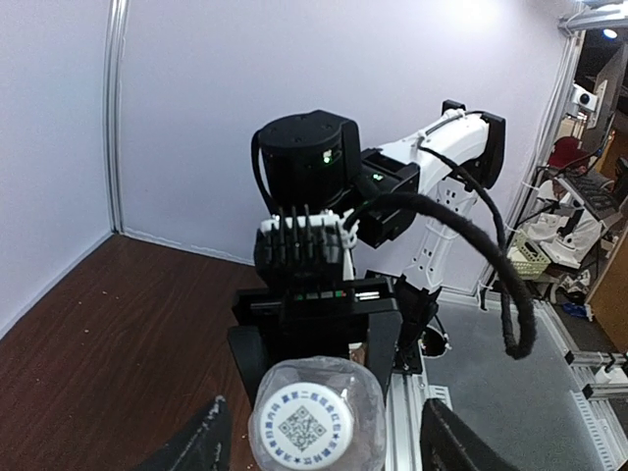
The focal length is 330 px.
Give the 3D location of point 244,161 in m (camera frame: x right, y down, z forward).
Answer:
(-0.175, -0.189, 0.709)

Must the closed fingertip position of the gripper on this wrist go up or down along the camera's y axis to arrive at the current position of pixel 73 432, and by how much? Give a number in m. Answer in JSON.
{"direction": "down", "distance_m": 0.212}

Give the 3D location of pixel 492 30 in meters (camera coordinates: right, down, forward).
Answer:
(0.348, -0.441, 0.519)

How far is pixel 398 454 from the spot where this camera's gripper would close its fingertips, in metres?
0.424

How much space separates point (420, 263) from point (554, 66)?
1.794 feet

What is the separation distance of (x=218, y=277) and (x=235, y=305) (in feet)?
1.776

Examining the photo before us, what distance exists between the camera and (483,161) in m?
0.417

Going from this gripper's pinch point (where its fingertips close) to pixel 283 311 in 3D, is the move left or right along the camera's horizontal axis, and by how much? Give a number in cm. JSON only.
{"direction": "left", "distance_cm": 2.4}

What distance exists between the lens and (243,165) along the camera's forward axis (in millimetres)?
714

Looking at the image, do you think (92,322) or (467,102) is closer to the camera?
(92,322)

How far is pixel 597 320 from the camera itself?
211.2 cm

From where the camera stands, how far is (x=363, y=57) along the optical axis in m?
0.583

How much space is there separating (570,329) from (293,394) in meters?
2.710

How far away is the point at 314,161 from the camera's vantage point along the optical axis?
0.201 meters

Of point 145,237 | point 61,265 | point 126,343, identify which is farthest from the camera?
point 145,237

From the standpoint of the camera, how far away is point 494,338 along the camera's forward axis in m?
0.677

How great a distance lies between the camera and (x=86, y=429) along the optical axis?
336 mm

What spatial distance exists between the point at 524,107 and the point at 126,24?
932mm

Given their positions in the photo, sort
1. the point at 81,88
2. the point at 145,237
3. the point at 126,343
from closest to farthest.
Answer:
the point at 126,343 → the point at 81,88 → the point at 145,237

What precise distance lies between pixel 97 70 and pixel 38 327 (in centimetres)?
57.5

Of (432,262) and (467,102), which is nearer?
(432,262)

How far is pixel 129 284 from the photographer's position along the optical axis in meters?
0.619

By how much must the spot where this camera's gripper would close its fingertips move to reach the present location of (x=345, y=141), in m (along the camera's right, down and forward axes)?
(0.015, -0.125, 0.129)

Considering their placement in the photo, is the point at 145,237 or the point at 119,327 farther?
the point at 145,237

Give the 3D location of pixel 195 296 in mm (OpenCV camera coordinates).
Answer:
(-260, 105, 637)

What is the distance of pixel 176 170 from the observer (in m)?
0.733

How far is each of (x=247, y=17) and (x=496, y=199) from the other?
2.225 feet
